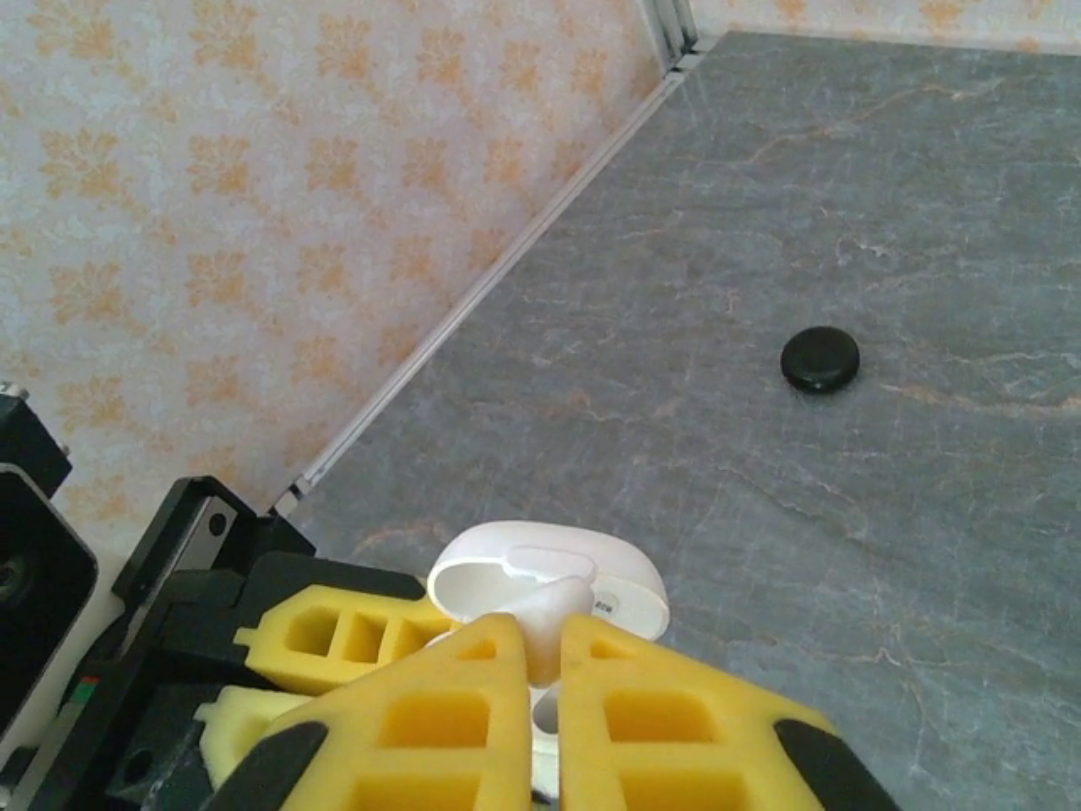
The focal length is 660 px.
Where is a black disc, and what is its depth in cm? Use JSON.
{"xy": [820, 359], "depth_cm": 43.3}
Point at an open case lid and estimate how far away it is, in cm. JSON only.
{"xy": [541, 566], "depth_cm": 12.0}
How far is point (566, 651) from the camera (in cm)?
7.9
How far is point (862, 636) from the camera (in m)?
0.357
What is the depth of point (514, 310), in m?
0.617
